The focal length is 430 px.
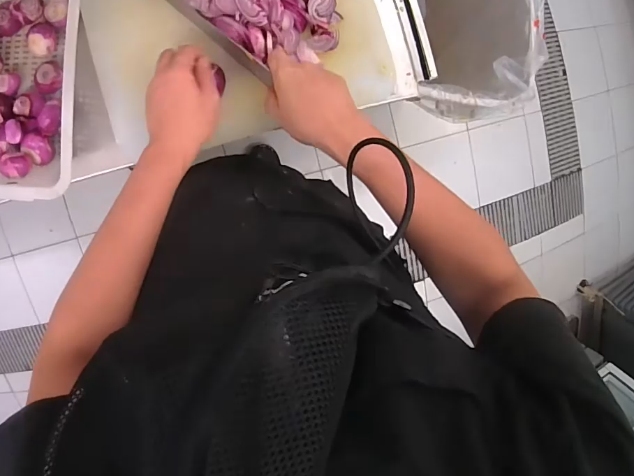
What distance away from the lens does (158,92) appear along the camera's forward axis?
1.375 feet

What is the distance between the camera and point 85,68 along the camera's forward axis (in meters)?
0.480

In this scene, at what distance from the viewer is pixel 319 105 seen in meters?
0.421

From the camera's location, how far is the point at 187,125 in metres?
0.421

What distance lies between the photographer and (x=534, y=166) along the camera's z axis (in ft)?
5.034

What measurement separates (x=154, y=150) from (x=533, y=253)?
5.477 ft

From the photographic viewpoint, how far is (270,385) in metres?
0.175

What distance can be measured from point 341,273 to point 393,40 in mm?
453

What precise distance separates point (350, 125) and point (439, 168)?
1143 millimetres

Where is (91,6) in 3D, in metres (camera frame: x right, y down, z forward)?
(-0.284, -0.305, 0.447)

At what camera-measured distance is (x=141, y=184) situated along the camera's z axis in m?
0.414

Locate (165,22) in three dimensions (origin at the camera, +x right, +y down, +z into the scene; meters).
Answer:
(-0.184, -0.276, 0.474)

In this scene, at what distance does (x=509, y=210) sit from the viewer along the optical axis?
1592 mm

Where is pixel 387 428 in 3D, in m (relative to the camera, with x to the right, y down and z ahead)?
(0.041, 0.097, 0.205)

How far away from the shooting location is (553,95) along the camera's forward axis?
1.485m
